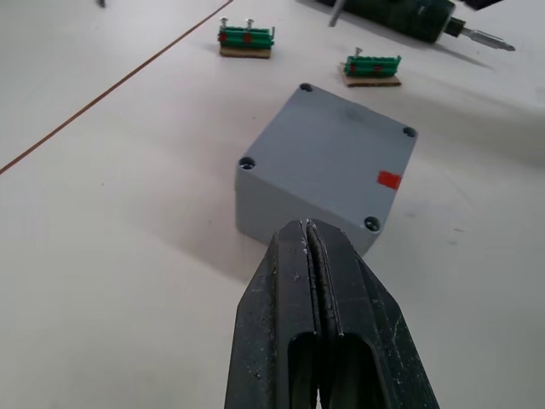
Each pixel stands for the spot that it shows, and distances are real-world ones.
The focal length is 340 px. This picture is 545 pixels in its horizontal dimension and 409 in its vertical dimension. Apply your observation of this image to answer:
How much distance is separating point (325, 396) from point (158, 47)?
0.975 ft

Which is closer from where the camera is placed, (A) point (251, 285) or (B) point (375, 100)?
(A) point (251, 285)

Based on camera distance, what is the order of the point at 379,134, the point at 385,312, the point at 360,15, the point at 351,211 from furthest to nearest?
the point at 360,15 > the point at 379,134 > the point at 351,211 > the point at 385,312

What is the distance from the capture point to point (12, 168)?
0.200 meters

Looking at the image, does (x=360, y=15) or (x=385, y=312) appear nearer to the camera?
(x=385, y=312)

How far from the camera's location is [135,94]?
248mm

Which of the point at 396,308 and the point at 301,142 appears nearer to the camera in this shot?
the point at 396,308

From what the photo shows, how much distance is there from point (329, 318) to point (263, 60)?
0.271 meters

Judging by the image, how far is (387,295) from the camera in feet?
0.221

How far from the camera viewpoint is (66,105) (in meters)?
0.233

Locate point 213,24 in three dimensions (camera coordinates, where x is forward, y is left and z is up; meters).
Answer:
(0.311, 0.056, 0.167)

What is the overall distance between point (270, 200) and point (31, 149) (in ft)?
0.533

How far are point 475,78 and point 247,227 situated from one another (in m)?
0.274

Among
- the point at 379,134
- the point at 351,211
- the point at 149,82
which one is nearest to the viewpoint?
the point at 351,211

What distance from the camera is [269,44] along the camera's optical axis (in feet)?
0.938

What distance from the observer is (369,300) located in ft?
0.213

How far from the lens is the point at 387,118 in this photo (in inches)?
7.20

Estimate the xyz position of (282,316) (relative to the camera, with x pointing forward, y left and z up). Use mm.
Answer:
(61, -2, -20)

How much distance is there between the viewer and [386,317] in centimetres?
6.3

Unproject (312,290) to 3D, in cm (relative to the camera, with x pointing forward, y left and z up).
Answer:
(6.8, -0.8, -1.8)

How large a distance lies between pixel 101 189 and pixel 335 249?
170 millimetres

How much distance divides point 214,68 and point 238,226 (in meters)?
0.154

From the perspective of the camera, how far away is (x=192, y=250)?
0.184 m
